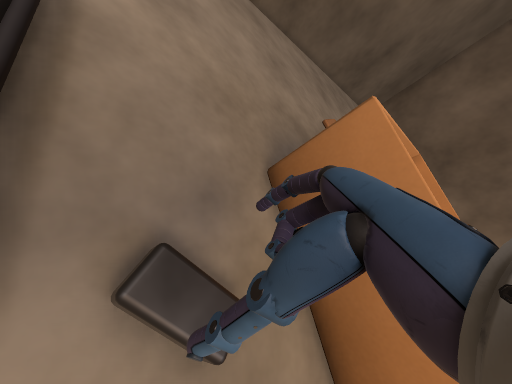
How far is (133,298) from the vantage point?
157 mm

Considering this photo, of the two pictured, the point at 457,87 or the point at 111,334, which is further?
the point at 457,87

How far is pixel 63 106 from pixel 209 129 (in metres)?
0.187

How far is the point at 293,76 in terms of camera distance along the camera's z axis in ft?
2.723

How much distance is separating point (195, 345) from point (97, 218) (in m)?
0.154

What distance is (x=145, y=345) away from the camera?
0.580 ft

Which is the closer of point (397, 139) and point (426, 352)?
point (426, 352)

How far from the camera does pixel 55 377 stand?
139mm

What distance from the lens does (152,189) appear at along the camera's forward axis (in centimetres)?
23.9

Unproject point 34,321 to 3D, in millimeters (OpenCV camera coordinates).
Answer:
(-161, 94, 143)

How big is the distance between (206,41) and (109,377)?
599 millimetres

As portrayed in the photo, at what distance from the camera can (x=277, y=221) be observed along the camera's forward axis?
0.586ft

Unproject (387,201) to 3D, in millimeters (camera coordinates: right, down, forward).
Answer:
(52, 4, 77)

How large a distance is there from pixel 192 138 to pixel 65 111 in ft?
0.481

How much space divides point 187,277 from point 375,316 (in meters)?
0.249

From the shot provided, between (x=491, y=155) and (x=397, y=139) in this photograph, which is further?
(x=491, y=155)

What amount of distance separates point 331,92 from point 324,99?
10.74 inches

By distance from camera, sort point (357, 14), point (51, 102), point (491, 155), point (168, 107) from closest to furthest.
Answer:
point (51, 102) → point (168, 107) → point (357, 14) → point (491, 155)

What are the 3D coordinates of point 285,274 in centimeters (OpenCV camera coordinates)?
(1.3, 3.7, 8.9)

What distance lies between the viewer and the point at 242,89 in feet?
1.610

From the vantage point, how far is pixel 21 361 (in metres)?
0.133

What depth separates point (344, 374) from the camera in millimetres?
285

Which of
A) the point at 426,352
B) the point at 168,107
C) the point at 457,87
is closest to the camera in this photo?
the point at 426,352
